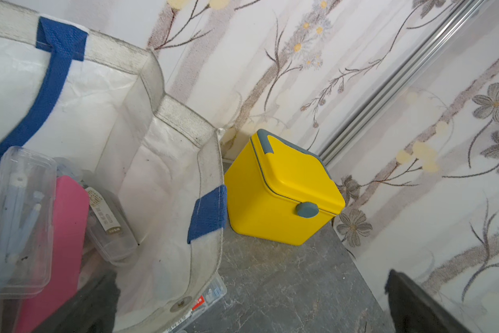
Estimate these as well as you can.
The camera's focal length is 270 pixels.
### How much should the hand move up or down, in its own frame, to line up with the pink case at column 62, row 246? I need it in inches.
Down: 4.8in.

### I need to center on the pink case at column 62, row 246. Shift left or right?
Left.

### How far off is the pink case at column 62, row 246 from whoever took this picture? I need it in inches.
10.1in.

